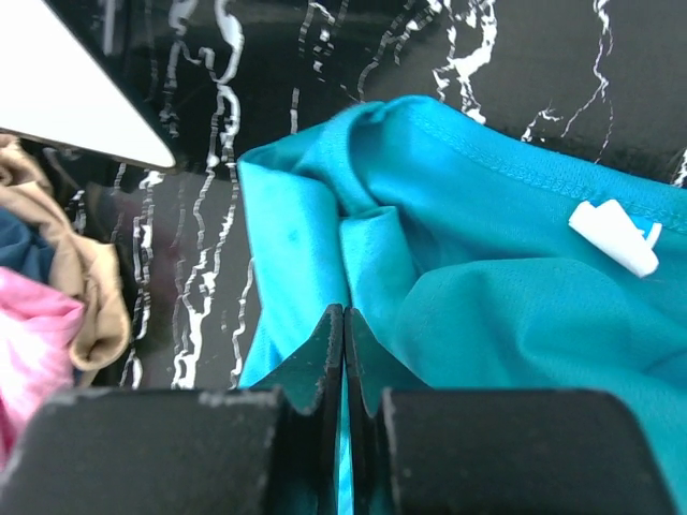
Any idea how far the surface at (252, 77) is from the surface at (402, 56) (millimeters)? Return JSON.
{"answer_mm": 86}
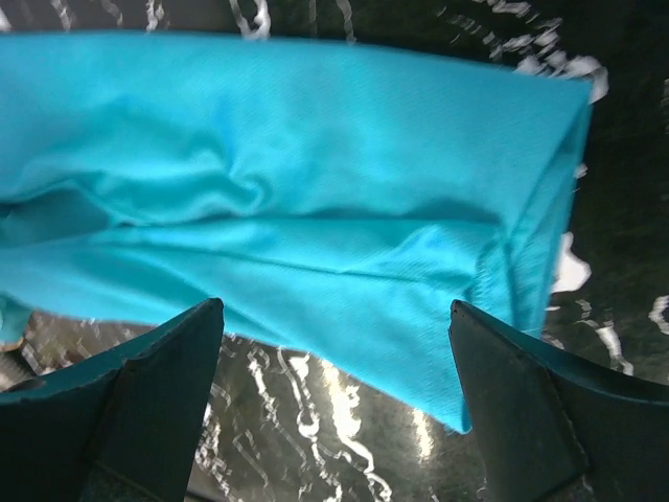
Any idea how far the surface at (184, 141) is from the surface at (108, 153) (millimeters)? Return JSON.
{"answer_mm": 59}
